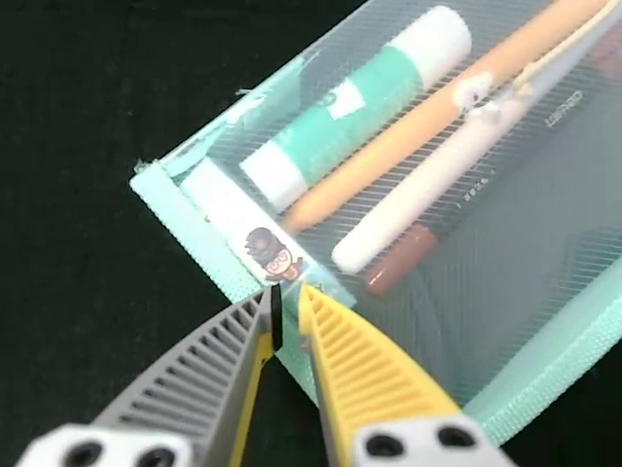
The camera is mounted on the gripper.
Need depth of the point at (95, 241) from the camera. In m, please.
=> 0.146 meters from the camera.
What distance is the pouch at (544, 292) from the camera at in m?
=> It's roughly 0.142 meters from the lens.
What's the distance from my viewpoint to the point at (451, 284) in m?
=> I'd say 0.142 meters.
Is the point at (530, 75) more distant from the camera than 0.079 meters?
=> yes
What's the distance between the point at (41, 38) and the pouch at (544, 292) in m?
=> About 0.187 meters, straight-line.
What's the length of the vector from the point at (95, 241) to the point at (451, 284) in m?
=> I get 0.117 meters.
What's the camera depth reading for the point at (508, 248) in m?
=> About 0.144 meters from the camera.
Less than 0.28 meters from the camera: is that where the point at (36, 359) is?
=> yes
